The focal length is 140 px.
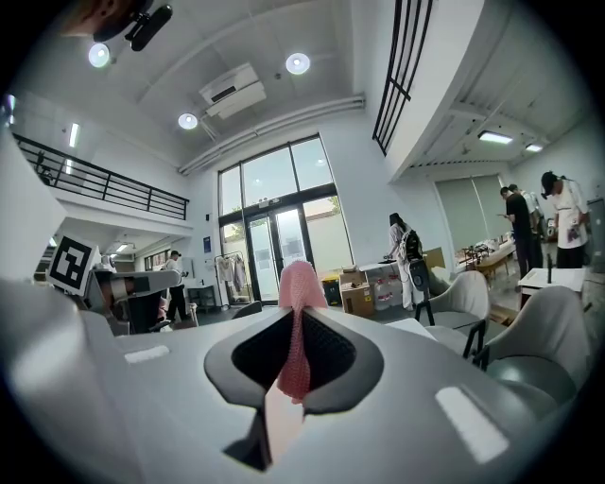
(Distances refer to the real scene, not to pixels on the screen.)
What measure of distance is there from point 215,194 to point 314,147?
3.189 meters

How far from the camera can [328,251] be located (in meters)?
3.143

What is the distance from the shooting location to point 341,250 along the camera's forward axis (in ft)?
10.056

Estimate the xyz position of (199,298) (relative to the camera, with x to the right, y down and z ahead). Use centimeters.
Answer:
(-289.3, 174.5, 347.1)

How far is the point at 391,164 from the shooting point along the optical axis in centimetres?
229.9

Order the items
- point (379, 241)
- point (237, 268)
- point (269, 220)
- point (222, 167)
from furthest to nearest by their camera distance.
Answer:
point (222, 167) → point (269, 220) → point (237, 268) → point (379, 241)

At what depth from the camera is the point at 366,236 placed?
8.919ft

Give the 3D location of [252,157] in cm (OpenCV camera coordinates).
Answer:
(-143.9, -245.3, 391.9)

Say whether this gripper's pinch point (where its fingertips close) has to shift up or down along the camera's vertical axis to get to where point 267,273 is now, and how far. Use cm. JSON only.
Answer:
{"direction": "down", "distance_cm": 83.1}

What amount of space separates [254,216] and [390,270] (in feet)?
10.966

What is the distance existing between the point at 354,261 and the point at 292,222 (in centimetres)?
169.5

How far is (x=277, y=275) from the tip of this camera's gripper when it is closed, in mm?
3414

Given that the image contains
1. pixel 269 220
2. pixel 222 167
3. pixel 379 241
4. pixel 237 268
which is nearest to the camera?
pixel 379 241

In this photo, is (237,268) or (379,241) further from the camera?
(237,268)

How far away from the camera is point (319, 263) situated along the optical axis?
3169 millimetres

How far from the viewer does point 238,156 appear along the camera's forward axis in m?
3.782

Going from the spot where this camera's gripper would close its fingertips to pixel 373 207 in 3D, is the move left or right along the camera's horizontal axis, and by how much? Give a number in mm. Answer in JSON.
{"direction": "right", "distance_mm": 1523}

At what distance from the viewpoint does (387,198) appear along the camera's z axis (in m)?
2.669

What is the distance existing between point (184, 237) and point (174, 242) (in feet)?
2.322

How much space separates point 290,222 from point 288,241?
0.465 meters

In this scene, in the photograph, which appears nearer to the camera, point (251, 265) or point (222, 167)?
point (251, 265)

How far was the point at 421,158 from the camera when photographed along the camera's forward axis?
2169 millimetres

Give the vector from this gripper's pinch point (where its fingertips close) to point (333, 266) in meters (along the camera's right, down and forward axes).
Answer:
(0.733, 0.568, 2.972)

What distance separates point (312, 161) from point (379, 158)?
5.403 feet

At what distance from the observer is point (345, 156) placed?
2989 mm

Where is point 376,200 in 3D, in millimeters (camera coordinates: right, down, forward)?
(1589, -771, 2727)

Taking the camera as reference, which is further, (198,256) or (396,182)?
(198,256)
